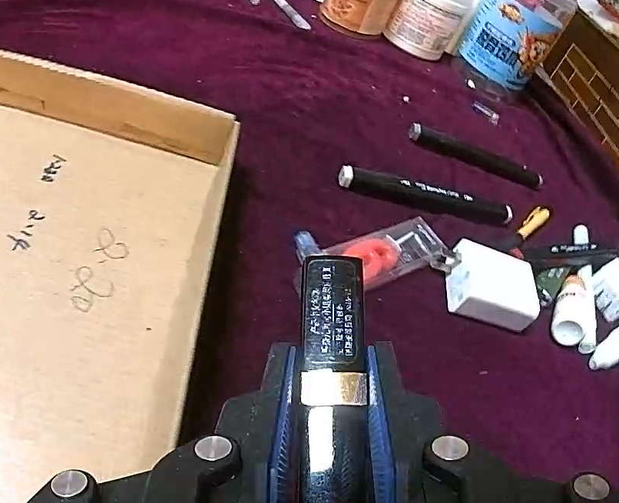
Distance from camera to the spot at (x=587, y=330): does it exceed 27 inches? no
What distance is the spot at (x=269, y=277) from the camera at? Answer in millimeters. 256 millimeters
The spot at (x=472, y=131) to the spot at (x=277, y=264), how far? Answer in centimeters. 29.5 centimeters
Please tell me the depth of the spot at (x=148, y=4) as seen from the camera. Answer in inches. 15.7 inches
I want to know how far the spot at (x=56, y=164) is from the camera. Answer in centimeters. 24.5 centimeters
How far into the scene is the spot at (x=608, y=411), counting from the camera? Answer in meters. 0.279 meters
